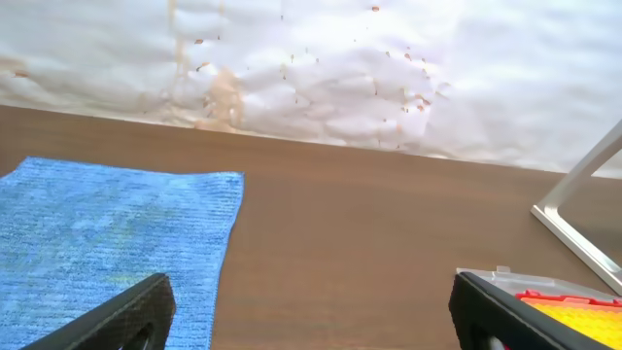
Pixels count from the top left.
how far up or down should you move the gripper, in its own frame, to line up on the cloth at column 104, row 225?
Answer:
It's 13.4 cm down in the gripper's frame.
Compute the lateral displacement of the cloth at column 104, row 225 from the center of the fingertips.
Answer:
24.1 cm left or so.
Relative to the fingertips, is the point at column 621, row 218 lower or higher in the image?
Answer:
The point at column 621, row 218 is higher in the image.
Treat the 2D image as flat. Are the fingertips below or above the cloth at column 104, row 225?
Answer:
In the 2D image, the fingertips are below the cloth at column 104, row 225.
